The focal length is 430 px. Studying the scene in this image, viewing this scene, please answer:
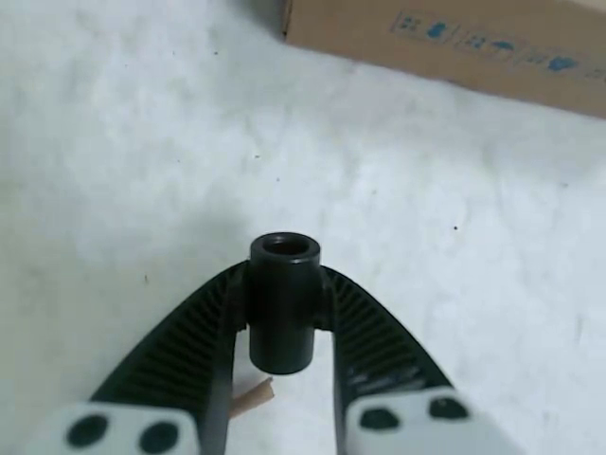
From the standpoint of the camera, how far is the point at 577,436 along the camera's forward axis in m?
0.148

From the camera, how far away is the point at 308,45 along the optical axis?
151 millimetres

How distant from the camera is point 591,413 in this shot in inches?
5.91

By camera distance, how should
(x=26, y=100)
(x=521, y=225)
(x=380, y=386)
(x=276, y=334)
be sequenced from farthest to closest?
(x=521, y=225) → (x=26, y=100) → (x=276, y=334) → (x=380, y=386)

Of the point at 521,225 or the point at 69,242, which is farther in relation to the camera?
the point at 521,225

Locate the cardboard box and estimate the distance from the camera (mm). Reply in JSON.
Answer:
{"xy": [455, 38], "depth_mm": 135}

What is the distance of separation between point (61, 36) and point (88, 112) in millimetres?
28

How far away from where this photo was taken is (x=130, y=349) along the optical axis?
0.427 ft

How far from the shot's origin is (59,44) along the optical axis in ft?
0.464

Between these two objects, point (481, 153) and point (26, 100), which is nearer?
point (26, 100)

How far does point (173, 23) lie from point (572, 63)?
0.133 metres

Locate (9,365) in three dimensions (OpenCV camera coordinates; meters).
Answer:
(-0.088, 0.040, 0.124)

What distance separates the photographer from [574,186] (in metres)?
0.165

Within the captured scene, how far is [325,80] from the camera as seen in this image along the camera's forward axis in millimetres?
155

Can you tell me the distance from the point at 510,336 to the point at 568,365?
2.4 centimetres

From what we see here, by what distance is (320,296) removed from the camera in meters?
0.118

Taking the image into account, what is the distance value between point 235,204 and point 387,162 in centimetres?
5.6

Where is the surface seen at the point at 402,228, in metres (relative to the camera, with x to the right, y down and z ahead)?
(0.032, 0.000, 0.151)
